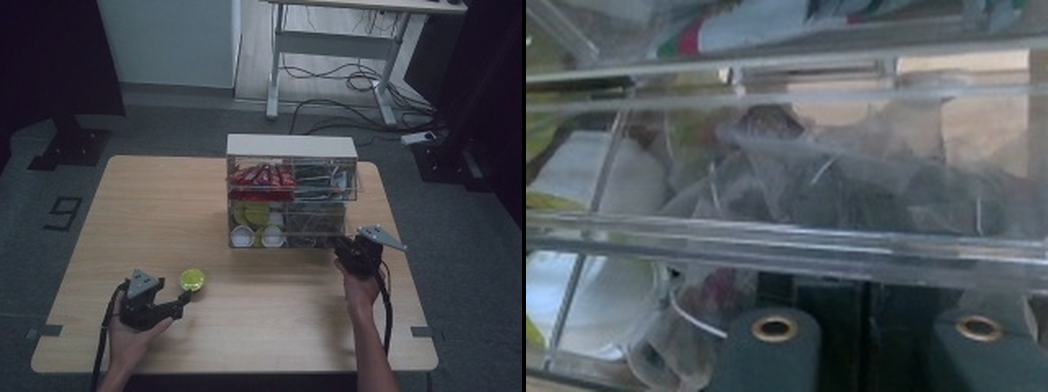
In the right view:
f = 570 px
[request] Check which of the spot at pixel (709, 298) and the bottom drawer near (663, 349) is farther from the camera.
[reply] bottom drawer near (663, 349)
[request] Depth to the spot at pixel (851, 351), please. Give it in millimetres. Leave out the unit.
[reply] 81
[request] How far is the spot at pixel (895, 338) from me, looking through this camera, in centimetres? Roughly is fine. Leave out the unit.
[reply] 8
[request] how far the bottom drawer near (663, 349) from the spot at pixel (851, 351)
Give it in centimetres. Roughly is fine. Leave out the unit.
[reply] 10
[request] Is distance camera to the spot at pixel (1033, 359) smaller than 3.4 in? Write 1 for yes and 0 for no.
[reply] 1
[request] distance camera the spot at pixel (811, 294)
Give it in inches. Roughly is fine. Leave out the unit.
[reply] 3
